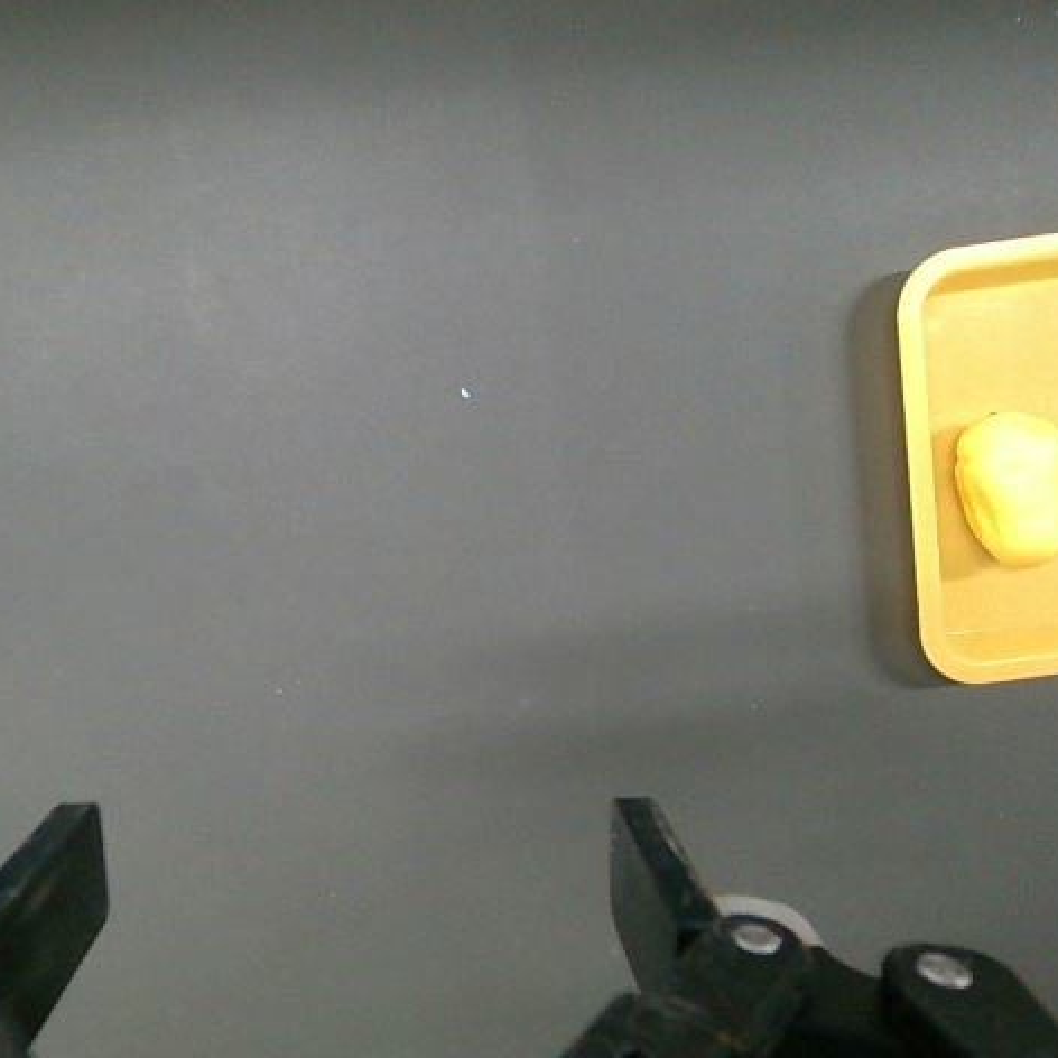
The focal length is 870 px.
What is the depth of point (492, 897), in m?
0.586
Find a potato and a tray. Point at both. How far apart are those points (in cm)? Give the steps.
Potato: pixel (1018, 485), depth ≈ 49.5 cm
Tray: pixel (1014, 323), depth ≈ 53.1 cm
Gap in the image plane ≈ 10.4 cm
Depth gap = 53.1 - 49.5 = 3.6 cm
Total distance = sqrt(gap in the image plane^2 + depth gap^2) = sqrt(10.4^2 + 3.6^2) = 11.0 cm
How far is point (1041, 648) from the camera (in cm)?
53.7
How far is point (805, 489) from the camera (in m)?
0.548
